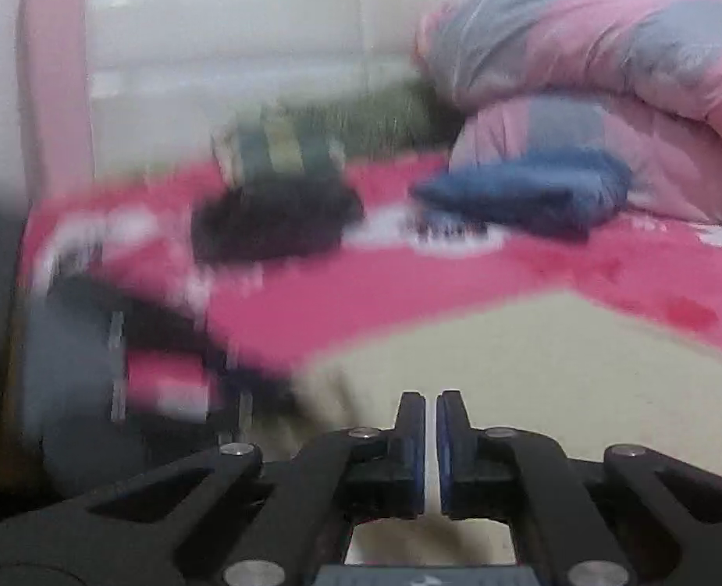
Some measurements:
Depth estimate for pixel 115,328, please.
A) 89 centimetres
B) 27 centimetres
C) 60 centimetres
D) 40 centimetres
B
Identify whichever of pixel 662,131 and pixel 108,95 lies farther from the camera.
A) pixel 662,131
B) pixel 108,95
B
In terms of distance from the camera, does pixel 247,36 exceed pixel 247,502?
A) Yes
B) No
A
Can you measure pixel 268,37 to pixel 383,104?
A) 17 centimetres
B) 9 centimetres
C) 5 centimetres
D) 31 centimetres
D
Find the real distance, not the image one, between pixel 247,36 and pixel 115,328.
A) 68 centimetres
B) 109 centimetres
B
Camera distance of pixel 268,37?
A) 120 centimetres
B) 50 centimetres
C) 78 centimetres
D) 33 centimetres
A
